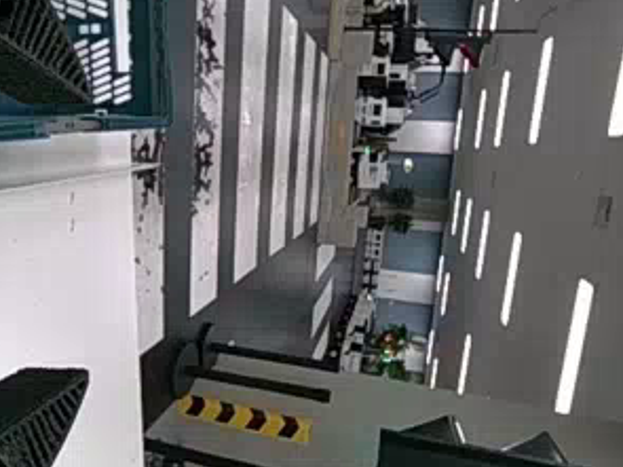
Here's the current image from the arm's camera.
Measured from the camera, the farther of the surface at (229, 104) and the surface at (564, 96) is the surface at (564, 96).
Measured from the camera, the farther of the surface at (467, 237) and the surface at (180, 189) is the surface at (467, 237).
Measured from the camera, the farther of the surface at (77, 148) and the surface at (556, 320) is the surface at (556, 320).
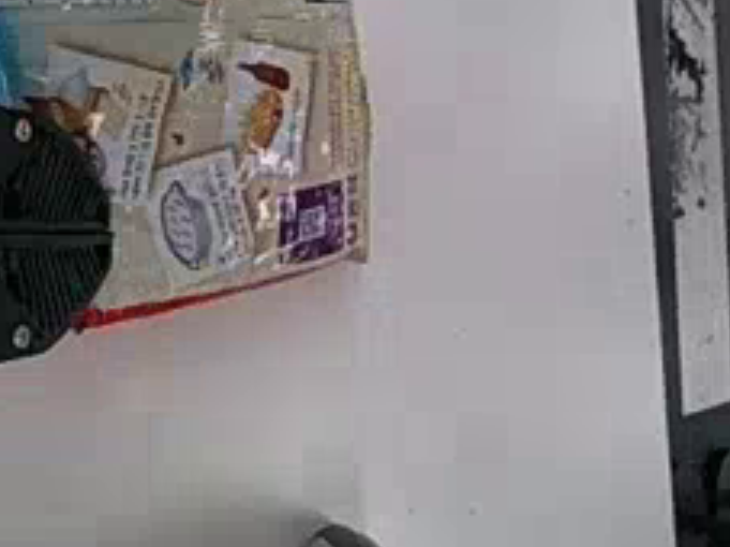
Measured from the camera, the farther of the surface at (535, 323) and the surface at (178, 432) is the surface at (535, 323).
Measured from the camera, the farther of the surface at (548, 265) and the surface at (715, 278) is the surface at (715, 278).
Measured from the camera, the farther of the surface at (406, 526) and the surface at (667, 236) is the surface at (667, 236).
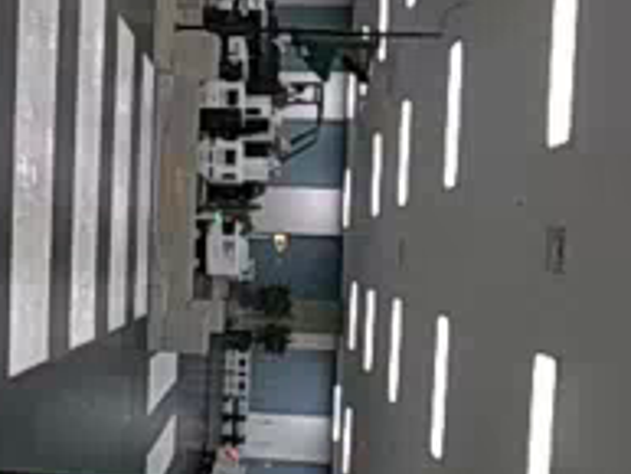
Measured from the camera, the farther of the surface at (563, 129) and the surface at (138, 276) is the surface at (138, 276).
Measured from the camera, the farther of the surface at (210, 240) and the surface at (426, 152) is the surface at (210, 240).
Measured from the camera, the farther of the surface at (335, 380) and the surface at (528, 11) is the surface at (335, 380).
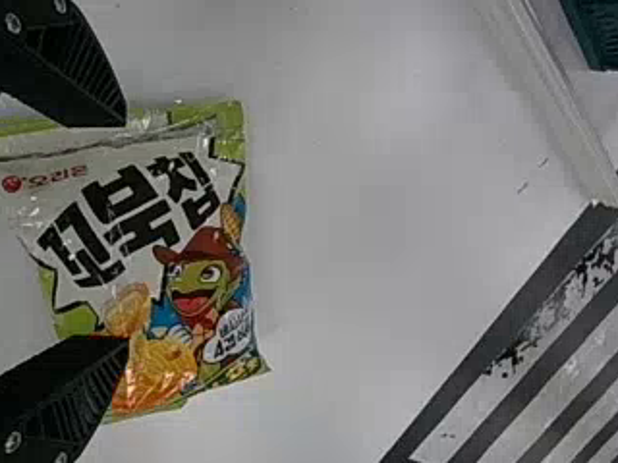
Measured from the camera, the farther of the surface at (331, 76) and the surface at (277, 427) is the surface at (277, 427).
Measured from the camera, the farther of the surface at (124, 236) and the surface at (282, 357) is the surface at (282, 357).
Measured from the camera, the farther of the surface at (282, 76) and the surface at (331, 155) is the surface at (331, 155).
